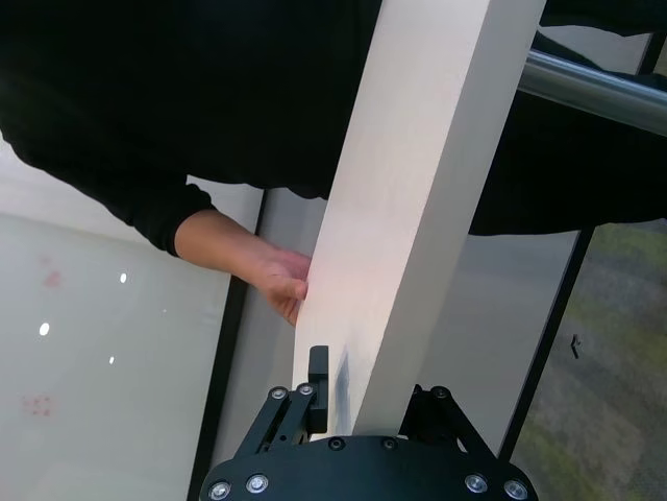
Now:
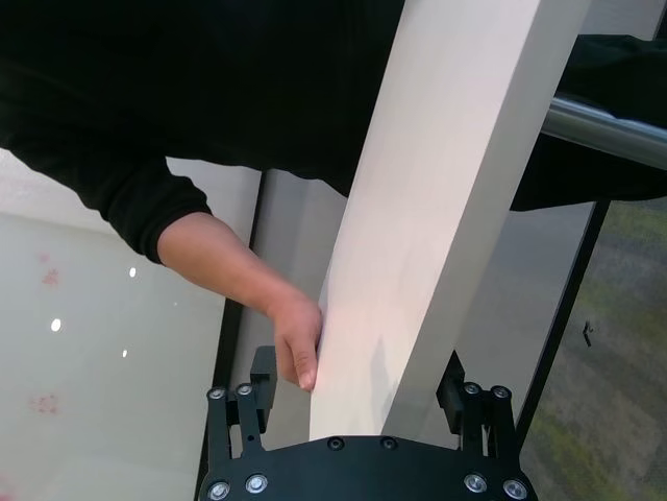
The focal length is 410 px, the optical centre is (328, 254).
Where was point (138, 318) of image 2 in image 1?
[136, 322]
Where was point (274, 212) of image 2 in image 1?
[276, 221]
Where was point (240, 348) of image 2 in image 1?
[237, 354]
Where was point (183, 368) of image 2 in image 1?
[180, 373]
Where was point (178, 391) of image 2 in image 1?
[174, 396]
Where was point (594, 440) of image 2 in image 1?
[581, 450]
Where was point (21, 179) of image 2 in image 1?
[26, 180]
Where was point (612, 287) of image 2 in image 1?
[598, 302]
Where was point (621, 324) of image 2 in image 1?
[607, 337]
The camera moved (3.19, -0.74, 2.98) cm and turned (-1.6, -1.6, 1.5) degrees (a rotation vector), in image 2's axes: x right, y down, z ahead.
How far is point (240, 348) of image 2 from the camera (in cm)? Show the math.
In image 1: (237, 354)
Lens distortion: small
With the camera's turn undone = (237, 354) rotated by (1.6, 1.6, -1.5) degrees = (252, 344)
Disparity in x = 252 − 240 = 12 px
Pixels from centre = 252 − 328 = -76 px
Depth = (focal length × move right − pixels from centre × move ahead) ÷ disparity = (410 × 3.19 − (-76) × 2.98) ÷ 12 = (1307.9 − (-226.48)) ÷ 12 = 1534.38 ÷ 12 = 127.9 cm
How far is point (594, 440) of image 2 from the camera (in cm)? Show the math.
In image 1: (581, 450)
Lens distortion: small
With the camera's turn undone = (581, 450) rotated by (1.6, 1.6, -1.5) degrees = (599, 433)
Disparity in y = 433 − 440 = -7 px, too small to triangulate
Depth ≈ 107.7 cm
